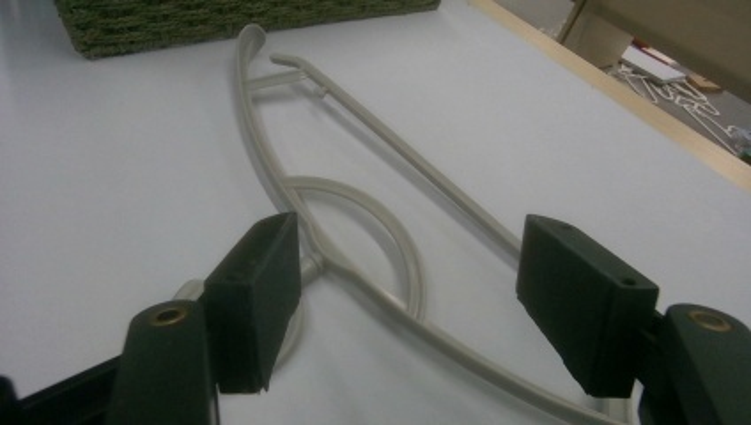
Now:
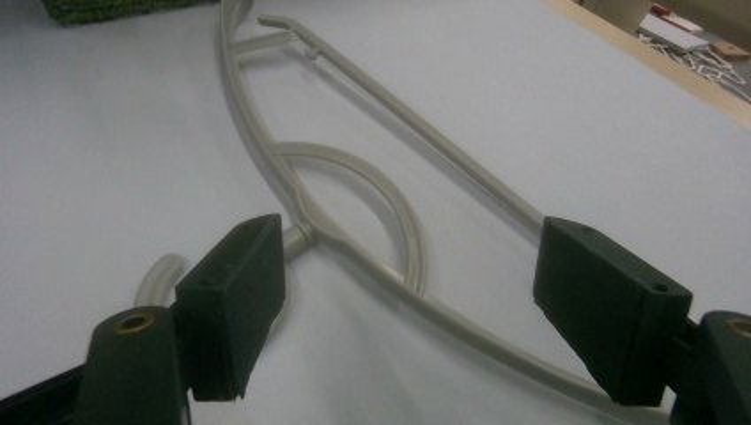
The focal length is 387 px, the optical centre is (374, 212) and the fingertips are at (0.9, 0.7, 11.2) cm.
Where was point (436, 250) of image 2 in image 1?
[434, 279]
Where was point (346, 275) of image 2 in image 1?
[354, 302]
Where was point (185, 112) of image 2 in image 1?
[202, 144]
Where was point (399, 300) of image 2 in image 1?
[401, 325]
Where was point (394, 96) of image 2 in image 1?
[394, 133]
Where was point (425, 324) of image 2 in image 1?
[425, 348]
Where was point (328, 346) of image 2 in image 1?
[338, 368]
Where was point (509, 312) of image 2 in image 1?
[498, 337]
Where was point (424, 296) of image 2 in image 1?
[423, 322]
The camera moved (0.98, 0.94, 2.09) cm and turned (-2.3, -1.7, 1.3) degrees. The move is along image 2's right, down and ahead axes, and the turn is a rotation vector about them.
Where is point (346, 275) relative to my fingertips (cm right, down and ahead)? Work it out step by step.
Same point in image 1: (354, 302)
Lens distortion: small
With the camera's turn undone = (354, 302) rotated by (2.3, 1.7, -1.3) degrees = (367, 286)
Parallax in x = 367 - 346 = 21 px
Pixels from centre = 367 - 374 = -7 px
Depth = (focal length × move right - pixels from centre × move ahead) / parallax = (387 × 0.98 - (-7) × 2.09) / 21 = (379.26 - (-14.63)) / 21 = 393.89 / 21 = 18.8 cm
Right of the camera = (x - centre x) × depth / focal length = (346 - 374) × 18.8 / 387 = -1.4 cm
Down from the camera = (y - centre y) × depth / focal length = (275 - 212) × 18.8 / 387 = 3.1 cm
From the fingertips = (right, down, depth) - fingertips = (-1.4, 3.1, 18.8) - (0.9, 0.7, 11.2) = (-2.3, 2.4, 7.6) cm
Between the fingers? no
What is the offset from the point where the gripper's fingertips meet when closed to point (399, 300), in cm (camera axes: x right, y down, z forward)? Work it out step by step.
Same point in image 1: (401, 325)
Lens distortion: small
With the camera's turn undone = (401, 325) rotated by (2.3, 1.7, -1.3) degrees = (415, 308)
Parallax in x = 415 - 399 = 16 px
Pixels from centre = 415 - 374 = 41 px
Depth = (focal length × move right - pixels from centre × move ahead) / parallax = (387 × 0.98 - 41 × 2.09) / 16 = (379.26 - 85.69) / 16 = 293.57 / 16 = 18.3 cm
Right of the camera = (x - centre x) × depth / focal length = (399 - 374) × 18.3 / 387 = 1.2 cm
Down from the camera = (y - centre y) × depth / focal length = (300 - 212) × 18.3 / 387 = 4.2 cm
From the fingertips = (right, down, depth) - fingertips = (1.2, 4.2, 18.3) - (0.9, 0.7, 11.2) = (0.3, 3.5, 7.1) cm
Between the fingers? no
